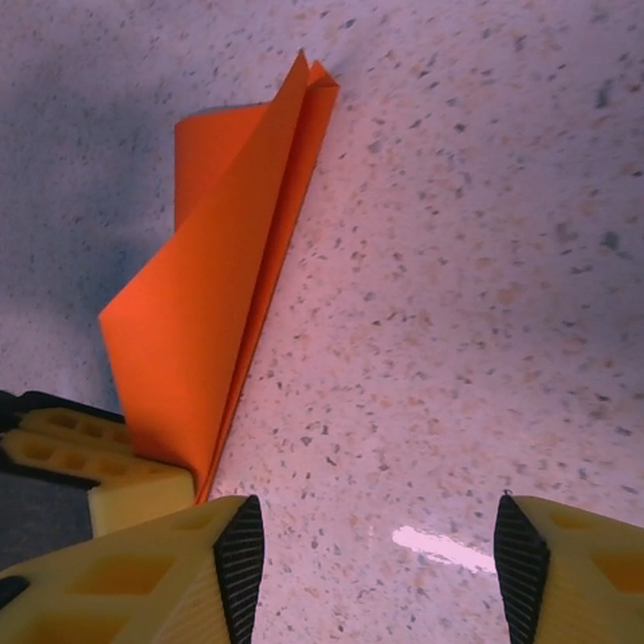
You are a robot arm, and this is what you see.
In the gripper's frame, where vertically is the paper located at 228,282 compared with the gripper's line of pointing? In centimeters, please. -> Up by 1.3 cm.
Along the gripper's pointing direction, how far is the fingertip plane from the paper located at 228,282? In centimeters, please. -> 8.2 cm.
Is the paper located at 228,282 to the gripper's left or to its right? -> Left.
